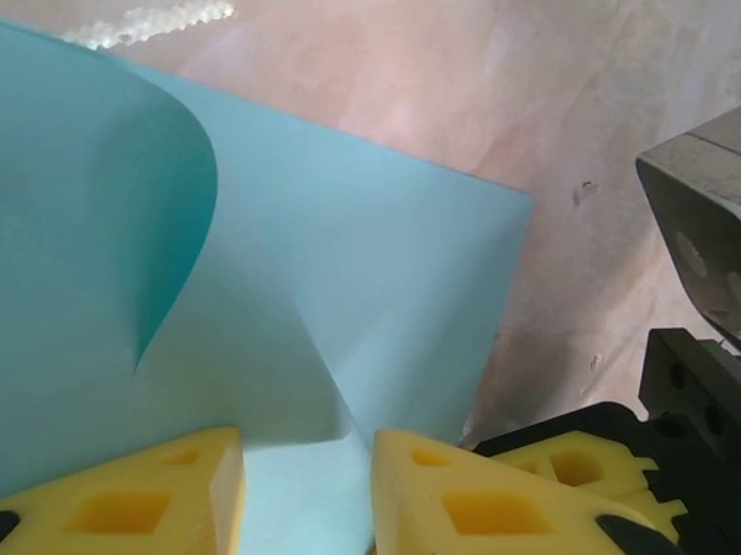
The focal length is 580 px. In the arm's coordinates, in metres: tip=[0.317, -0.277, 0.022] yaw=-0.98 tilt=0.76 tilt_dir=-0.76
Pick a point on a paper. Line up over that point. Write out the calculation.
Paper: at (333, 314)
Spot straight below the gripper: (276, 435)
Offset right in the image ≈ 0.013 m
Offset up in the image ≈ 0.019 m
Image right, in the arm's axes = (cos(yaw), sin(yaw)) = (cos(-0.98), sin(-0.98)) = (0.557, -0.830)
Image up, in the arm's axes = (-sin(yaw), cos(yaw)) = (0.830, 0.557)
Move = offset right × image right + offset up × image up = 0.013 × (0.557, -0.830) + 0.019 × (0.830, 0.557) = (0.023, 0.000) m
Target = tip + move = (0.317, -0.277) + (0.023, 0.000) = (0.340, -0.277) m
Length of the move = √(0.023² + 0.000²) = 0.023 m
Lined up to begin with (within 0.02 m)? 0.023 ≥ 0.02, so no
